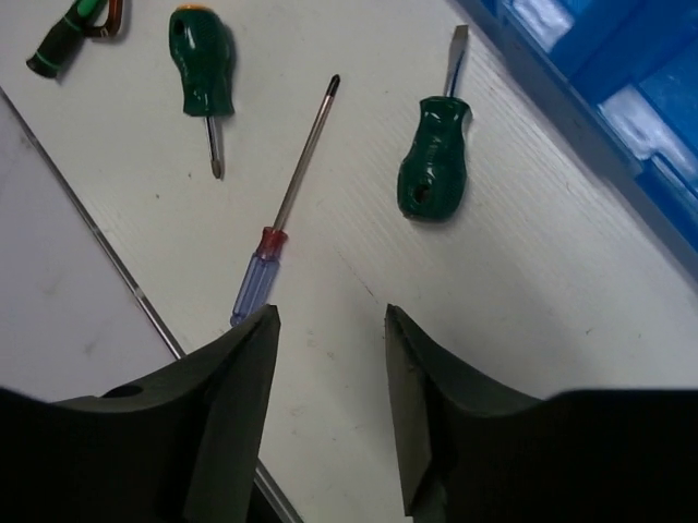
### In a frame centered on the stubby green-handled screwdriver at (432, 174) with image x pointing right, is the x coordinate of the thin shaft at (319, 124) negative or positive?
Negative.

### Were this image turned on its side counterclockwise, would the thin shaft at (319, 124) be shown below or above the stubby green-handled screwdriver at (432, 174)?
Below.

